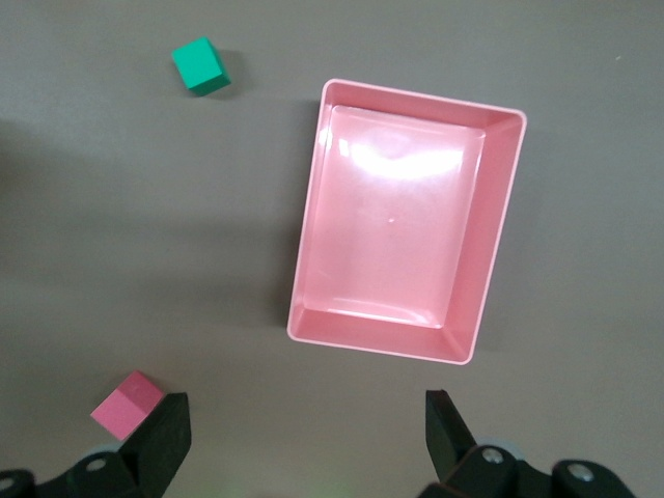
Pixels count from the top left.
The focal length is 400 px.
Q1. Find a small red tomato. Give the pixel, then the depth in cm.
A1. No small red tomato in view, so I can't say.

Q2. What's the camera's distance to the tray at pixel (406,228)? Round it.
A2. 58 cm

